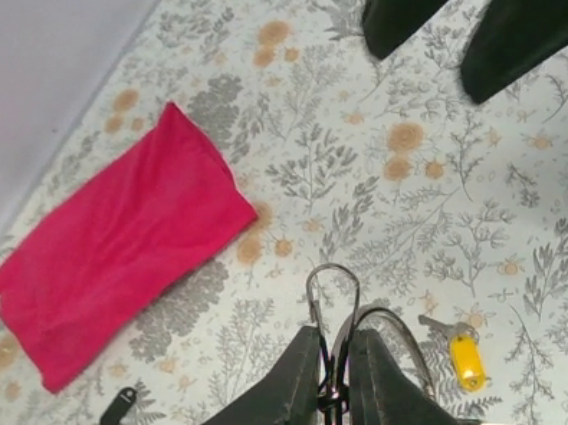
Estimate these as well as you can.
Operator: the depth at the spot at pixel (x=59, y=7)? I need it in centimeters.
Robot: about 80.1 centimeters
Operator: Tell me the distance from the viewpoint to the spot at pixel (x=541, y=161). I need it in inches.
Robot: about 20.6 inches
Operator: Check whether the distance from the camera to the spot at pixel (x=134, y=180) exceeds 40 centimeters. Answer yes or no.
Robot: yes
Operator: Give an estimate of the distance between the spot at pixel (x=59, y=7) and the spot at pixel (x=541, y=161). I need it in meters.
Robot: about 0.646 meters
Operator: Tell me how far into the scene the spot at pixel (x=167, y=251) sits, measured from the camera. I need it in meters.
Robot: about 0.616 meters
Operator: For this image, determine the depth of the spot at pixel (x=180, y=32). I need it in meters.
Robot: about 0.837 meters
